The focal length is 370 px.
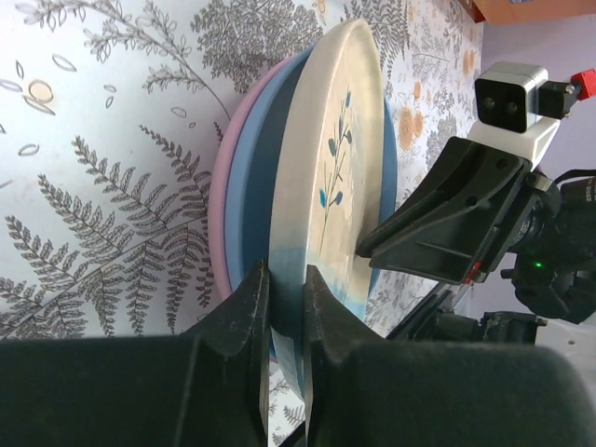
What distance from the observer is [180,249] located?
0.184m

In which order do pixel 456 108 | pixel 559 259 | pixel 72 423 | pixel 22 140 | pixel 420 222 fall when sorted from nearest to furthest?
pixel 72 423, pixel 22 140, pixel 420 222, pixel 559 259, pixel 456 108

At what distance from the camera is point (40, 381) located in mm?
31

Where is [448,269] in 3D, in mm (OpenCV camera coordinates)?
(115, 31, 266)

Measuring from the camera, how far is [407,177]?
0.425 metres

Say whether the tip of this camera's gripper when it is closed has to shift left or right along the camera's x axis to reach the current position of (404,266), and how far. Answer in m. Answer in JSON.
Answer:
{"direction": "right", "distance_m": 0.082}

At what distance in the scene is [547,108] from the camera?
243mm

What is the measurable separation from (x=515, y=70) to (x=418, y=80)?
0.614 ft

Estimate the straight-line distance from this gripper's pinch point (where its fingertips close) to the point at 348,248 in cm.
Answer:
11.6

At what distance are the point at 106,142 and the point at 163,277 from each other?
2.64 inches

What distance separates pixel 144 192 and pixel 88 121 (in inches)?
1.46

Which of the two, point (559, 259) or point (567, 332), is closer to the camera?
point (559, 259)

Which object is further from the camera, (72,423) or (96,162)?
(96,162)

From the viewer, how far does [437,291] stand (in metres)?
0.585

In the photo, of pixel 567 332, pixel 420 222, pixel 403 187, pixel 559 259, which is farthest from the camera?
pixel 567 332

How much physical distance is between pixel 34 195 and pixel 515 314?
22.35 inches

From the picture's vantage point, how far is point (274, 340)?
0.130 m

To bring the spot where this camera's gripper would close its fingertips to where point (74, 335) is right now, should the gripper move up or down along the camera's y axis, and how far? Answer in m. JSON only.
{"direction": "down", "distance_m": 0.026}

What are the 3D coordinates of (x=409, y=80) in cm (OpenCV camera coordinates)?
(13.1, -16.2, 40.2)

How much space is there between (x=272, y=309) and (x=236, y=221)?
0.044 meters

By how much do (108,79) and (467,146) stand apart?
9.45 inches

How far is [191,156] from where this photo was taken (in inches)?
7.23

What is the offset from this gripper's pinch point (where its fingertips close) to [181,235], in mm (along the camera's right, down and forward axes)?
(-54, -14, 35)

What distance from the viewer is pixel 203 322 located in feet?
0.283

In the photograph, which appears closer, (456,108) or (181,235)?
(181,235)

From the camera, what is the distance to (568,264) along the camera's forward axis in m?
0.306

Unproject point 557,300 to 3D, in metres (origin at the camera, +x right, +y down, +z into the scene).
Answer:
(0.241, 0.066, 0.327)
